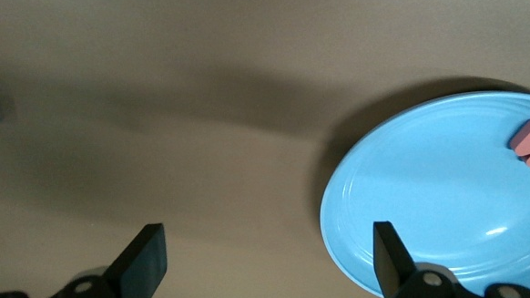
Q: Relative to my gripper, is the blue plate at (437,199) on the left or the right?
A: right
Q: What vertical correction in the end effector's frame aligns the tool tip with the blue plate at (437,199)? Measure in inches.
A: 1.0 down
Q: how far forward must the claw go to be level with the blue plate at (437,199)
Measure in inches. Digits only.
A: 3.6
